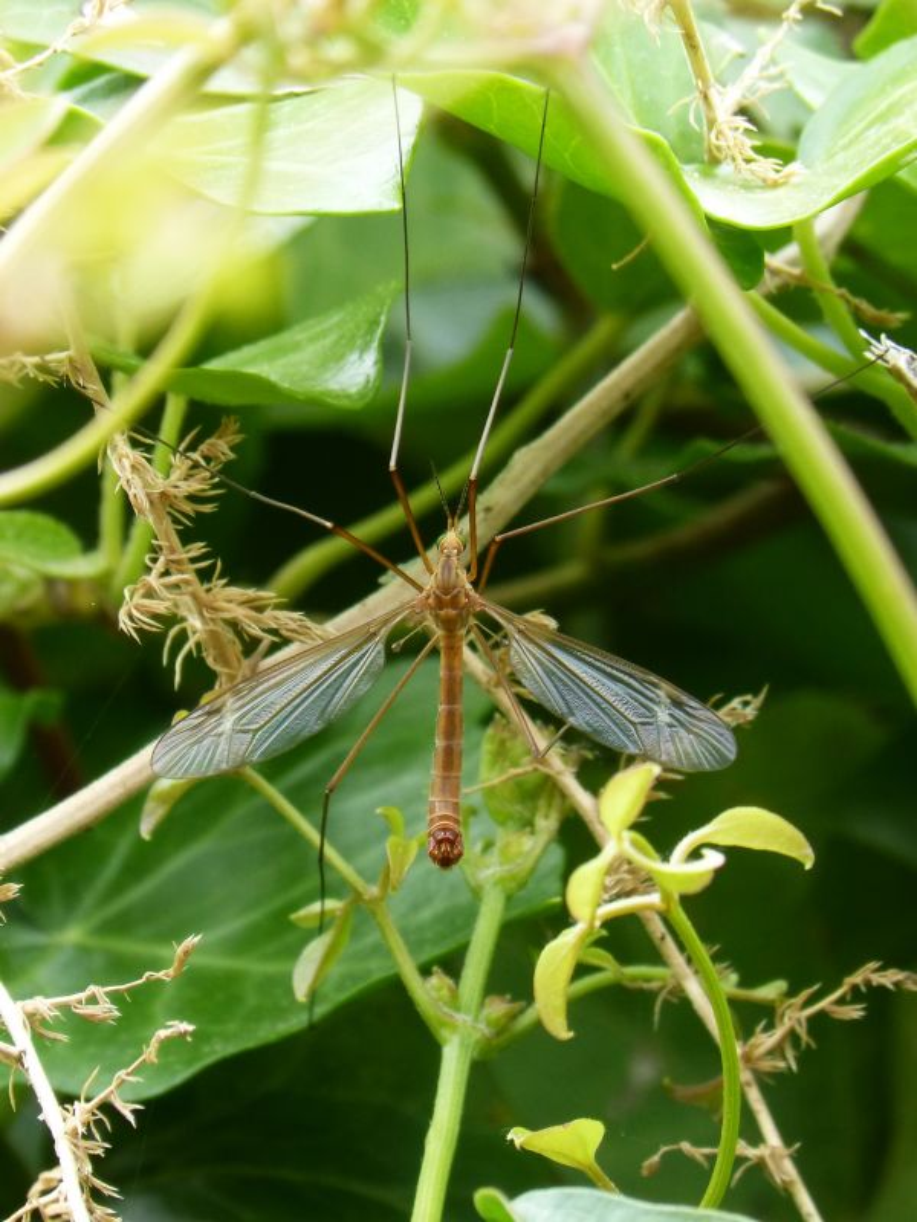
open gripper how much for the crane fly located at column 447, row 622? A rough figure will do.
Answer: I'd estimate 4 cm.
Please report the distance between the lens and the green leaf located at column 524, row 126. A rough figure will do.
Answer: The depth is 13 cm.
Where along the depth axis is the crane fly located at column 447, row 622, counting from the camera? A rough figure will do.
Answer: I'd say 15 cm.
